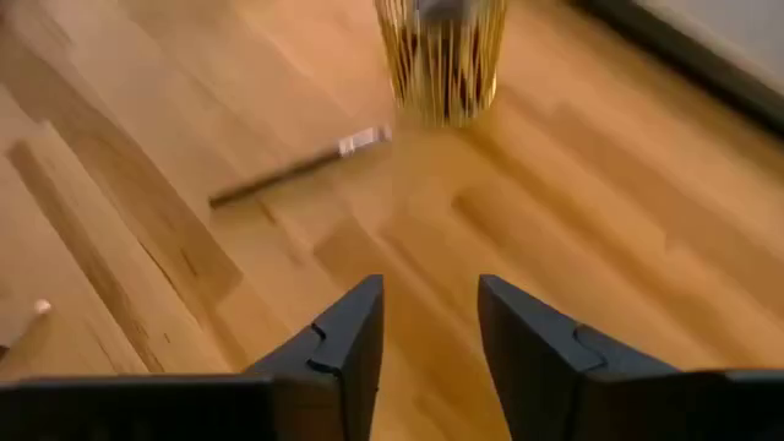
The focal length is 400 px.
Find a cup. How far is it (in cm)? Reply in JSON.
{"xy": [441, 55], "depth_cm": 23.3}
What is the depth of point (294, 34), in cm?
32.4
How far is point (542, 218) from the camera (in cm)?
26.3
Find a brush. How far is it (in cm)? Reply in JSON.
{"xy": [300, 165], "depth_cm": 29.1}
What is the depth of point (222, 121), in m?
0.309
